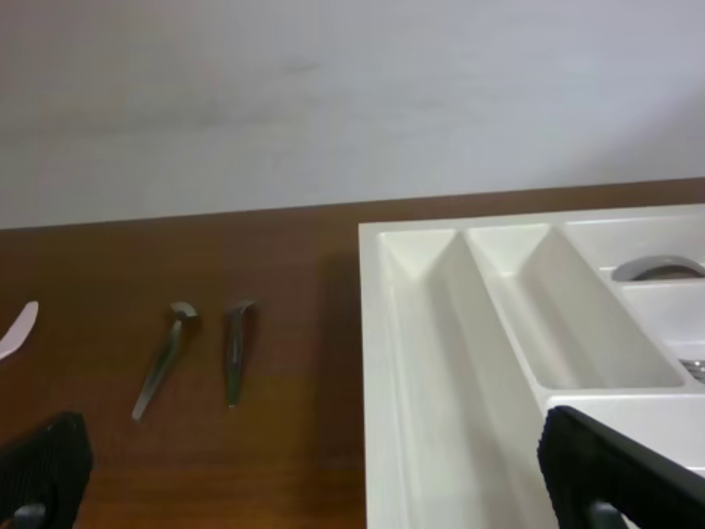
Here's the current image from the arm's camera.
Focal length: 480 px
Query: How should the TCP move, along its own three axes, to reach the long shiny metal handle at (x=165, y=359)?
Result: 12.2 cm left, 16.0 cm down and 23.5 cm forward.
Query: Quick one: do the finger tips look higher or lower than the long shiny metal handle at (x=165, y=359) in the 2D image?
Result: Lower.
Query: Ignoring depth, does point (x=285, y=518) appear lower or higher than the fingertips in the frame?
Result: Lower.
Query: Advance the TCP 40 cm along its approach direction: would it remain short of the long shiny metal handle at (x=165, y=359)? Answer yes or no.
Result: No.
